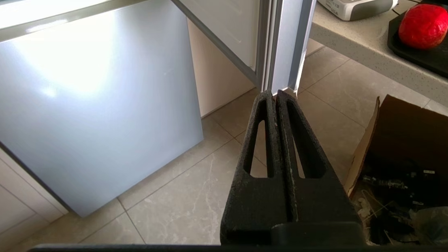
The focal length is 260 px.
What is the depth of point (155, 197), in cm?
115.4
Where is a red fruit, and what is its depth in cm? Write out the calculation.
Position in the image: (425, 23)
Opposite edges: (416, 48), (431, 5)
Apparent size = √((431 − 416)² + (48 − 5)²) = 46 px
True size ≈ 7.8 cm
Distance = focal length × true size / apparent size = 260 × 7.8 / 46 = 44.1 cm
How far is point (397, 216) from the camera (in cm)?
109.4
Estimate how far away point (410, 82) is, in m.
0.491
